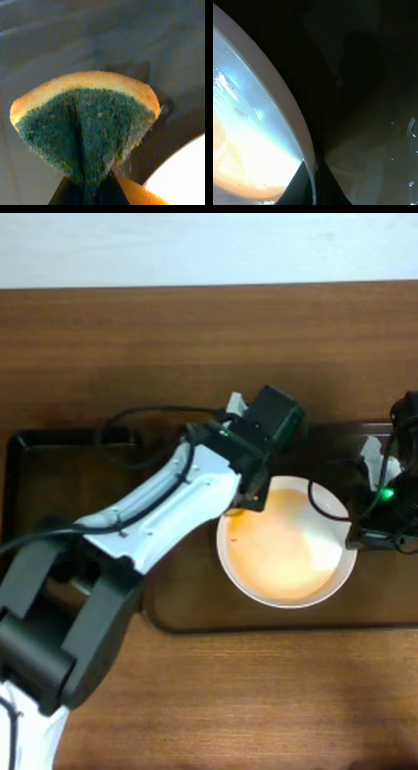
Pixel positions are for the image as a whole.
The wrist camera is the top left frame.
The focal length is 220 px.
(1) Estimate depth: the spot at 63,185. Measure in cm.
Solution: 7.2 cm.
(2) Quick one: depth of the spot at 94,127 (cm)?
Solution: 8.0 cm.
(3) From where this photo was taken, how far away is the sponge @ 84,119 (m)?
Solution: 0.080 m.
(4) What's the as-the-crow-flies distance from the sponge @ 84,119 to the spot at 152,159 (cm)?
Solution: 6.2 cm.
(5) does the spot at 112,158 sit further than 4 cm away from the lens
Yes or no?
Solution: Yes.
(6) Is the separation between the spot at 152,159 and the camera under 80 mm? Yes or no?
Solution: No.
